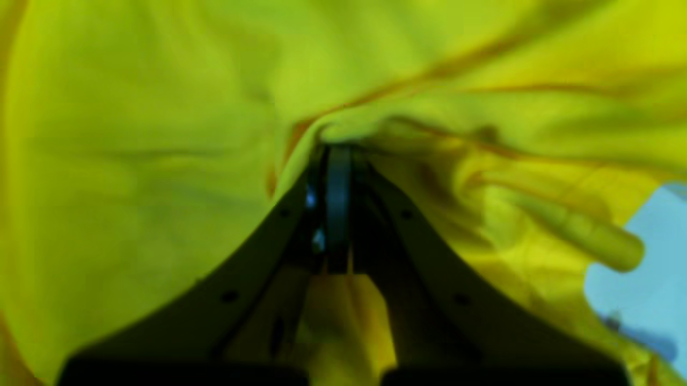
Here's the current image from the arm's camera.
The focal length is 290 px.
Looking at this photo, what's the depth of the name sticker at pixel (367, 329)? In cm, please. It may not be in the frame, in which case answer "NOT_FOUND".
NOT_FOUND

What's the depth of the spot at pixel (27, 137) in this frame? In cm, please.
13.9 cm

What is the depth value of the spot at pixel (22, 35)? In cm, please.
12.6 cm

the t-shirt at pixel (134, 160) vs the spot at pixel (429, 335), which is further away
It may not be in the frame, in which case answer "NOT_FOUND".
the t-shirt at pixel (134, 160)

